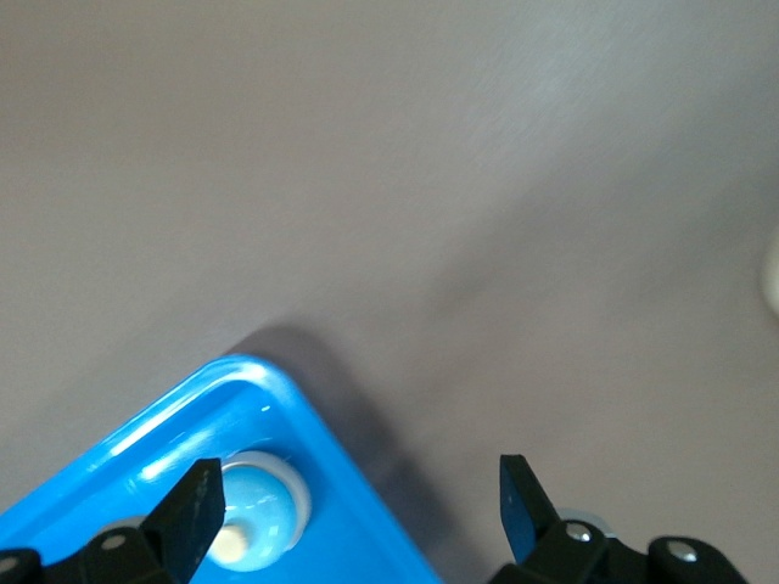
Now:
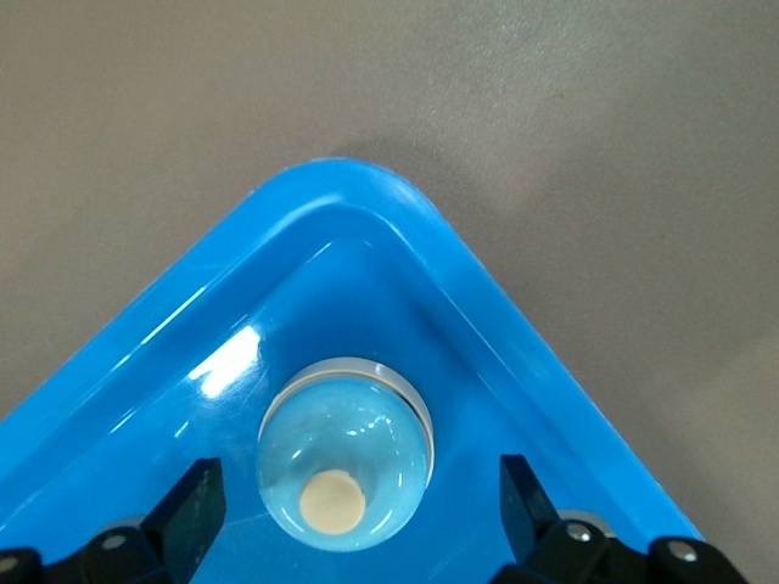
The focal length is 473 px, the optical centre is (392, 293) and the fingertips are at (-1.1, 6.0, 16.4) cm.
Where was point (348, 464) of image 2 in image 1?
[241, 524]
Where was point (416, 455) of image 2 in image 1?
[287, 521]
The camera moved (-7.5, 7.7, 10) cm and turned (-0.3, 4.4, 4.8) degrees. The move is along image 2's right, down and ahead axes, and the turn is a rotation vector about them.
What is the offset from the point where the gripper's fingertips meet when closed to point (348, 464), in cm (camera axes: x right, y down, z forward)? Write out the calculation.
Same point in image 1: (241, 524)
Lens distortion: small
Without the rotation = (241, 524) rotated by (0.3, -4.4, -4.8) degrees = (221, 541)
Parallax in x = 221 − 348 = -127 px
Pixels from centre = 221 − 392 = -171 px
Depth = (focal length × move right − pixels from centre × move ahead) / parallax = (473 × (-7.5) − (-171) × 10) / (-127) = (-3547.5 − (-1710)) / (-127) = -1837.5 / (-127) = 14.5 cm
Right of the camera = (x − centre x) × depth / focal length = (348 − 392) × 14.5 / 473 = -1.3 cm
Down from the camera = (y − centre y) × depth / focal length = (464 − 293) × 14.5 / 473 = 5.2 cm
Offset = (right, down, depth) − fingertips = (-1.3, 5.2, 14.5) − (-1.1, 6.0, 16.4) = (-0.2, -0.8, -1.9) cm
If I closed now, would that point be between the fingertips? yes
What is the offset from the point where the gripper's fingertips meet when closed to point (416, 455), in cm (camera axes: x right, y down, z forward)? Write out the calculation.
Same point in image 1: (287, 521)
Lens distortion: small
Without the rotation = (287, 521) rotated by (0.3, -4.4, -4.8) degrees = (268, 532)
Parallax in x = 268 − 416 = -148 px
Pixels from centre = 268 − 392 = -124 px
Depth = (focal length × move right − pixels from centre × move ahead) / parallax = (473 × (-7.5) − (-124) × 10) / (-148) = (-3547.5 − (-1240)) / (-148) = -2307.5 / (-148) = 15.6 cm
Right of the camera = (x − centre x) × depth / focal length = (416 − 392) × 15.6 / 473 = 0.8 cm
Down from the camera = (y − centre y) × depth / focal length = (455 − 293) × 15.6 / 473 = 5.3 cm
Offset = (right, down, depth) − fingertips = (0.8, 5.3, 15.6) − (-1.1, 6.0, 16.4) = (1.9, -0.7, -0.8) cm
If I closed now, would that point be between the fingertips? yes
